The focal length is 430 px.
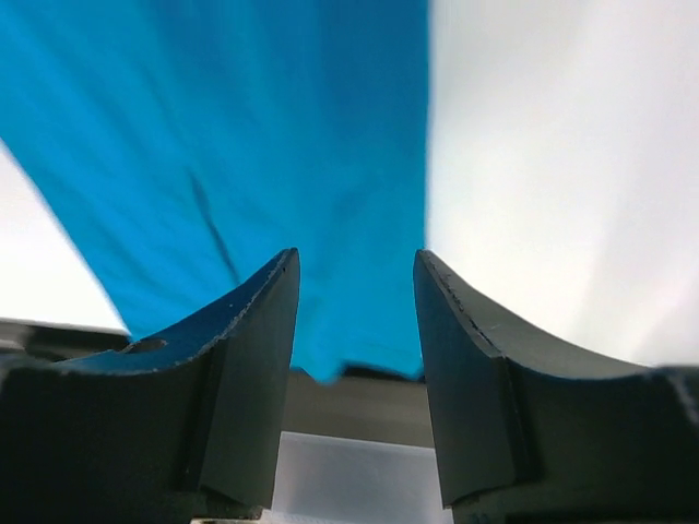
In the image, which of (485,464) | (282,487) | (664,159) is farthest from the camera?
(282,487)

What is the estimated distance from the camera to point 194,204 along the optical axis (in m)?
0.228

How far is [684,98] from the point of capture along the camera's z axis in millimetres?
175

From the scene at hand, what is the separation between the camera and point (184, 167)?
21.5cm

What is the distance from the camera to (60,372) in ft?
0.133

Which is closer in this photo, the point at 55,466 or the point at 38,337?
the point at 55,466

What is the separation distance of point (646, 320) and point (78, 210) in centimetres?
33.3

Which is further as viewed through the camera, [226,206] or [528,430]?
[226,206]

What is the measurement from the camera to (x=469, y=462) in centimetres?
8.5

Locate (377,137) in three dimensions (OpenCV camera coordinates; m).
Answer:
(0.013, -0.066, 0.196)

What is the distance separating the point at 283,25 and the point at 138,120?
0.279ft

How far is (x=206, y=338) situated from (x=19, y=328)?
0.334 metres

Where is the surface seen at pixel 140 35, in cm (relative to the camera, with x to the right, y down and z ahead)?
(-8.9, -10.4, 17.6)

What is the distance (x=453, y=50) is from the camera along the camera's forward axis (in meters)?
0.175

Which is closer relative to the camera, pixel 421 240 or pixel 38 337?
pixel 421 240

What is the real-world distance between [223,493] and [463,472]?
49 millimetres

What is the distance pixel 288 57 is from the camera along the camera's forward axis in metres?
0.175

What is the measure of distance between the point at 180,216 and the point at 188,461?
0.189 m

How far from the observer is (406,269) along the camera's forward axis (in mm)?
242

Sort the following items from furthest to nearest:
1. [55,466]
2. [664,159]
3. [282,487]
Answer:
[282,487]
[664,159]
[55,466]

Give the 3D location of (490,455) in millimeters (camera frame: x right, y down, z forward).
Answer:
(24, 30, 72)

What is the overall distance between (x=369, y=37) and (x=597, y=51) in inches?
3.73

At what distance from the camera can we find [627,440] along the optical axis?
0.040m
